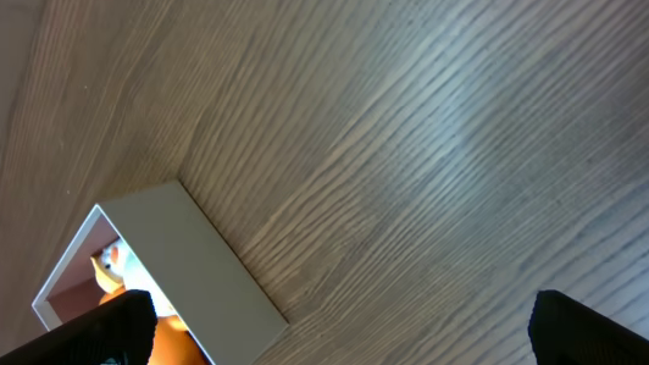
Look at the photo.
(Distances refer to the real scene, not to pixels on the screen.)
**need distance the spot at column 194, row 5 to the spot at column 488, row 347**
About 15.3 inches.

**Of the spot at column 488, row 347 and the spot at column 194, row 5, which sits deeper in the scene?**
The spot at column 194, row 5.

**Estimate how far from the lens the spot at column 214, row 1 is.**
About 13.9 inches.

**Estimate depth: the spot at column 359, row 225.**
About 13.4 inches.

